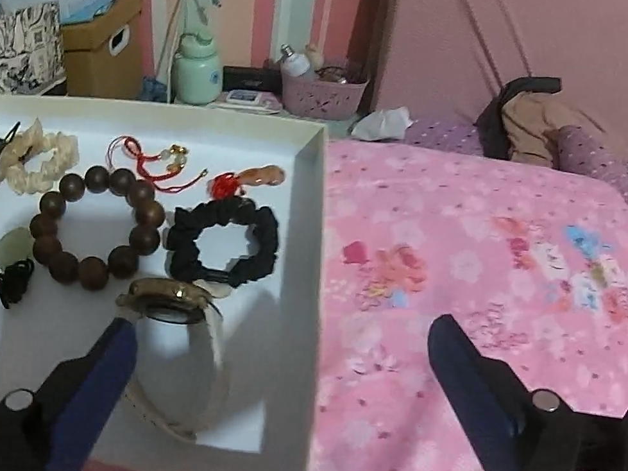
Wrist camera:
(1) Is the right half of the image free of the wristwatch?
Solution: yes
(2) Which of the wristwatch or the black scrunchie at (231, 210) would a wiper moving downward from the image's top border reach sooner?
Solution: the black scrunchie
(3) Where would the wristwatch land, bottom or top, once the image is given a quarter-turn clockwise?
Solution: top
